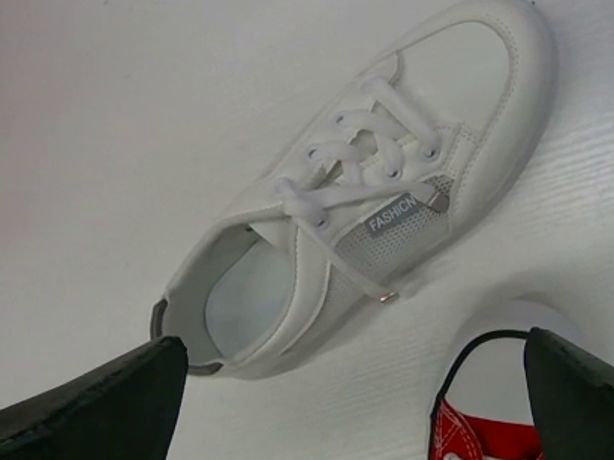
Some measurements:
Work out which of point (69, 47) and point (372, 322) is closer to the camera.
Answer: point (372, 322)
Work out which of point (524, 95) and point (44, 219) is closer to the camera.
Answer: point (524, 95)
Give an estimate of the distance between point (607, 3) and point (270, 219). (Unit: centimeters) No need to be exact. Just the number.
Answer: 19
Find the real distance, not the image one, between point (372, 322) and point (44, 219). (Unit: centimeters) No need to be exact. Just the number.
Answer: 23
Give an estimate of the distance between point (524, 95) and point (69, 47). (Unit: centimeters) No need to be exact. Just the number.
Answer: 29
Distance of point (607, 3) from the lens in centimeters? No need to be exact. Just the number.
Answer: 28
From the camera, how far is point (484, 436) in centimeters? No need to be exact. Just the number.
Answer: 25
